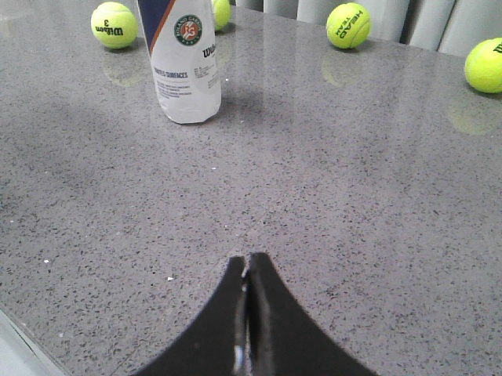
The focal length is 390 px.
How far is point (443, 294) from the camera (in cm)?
28.3
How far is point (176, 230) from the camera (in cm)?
32.9
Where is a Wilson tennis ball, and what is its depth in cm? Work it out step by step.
Position in the image: (349, 21)
Edges: (325, 25), (370, 25)
Apparent size = 370 − 325 = 45 px
True size ≈ 6.5 cm
Distance = focal length × true size ÷ apparent size = 390 × 6.5 ÷ 45 = 56.3 cm
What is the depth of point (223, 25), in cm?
66.8
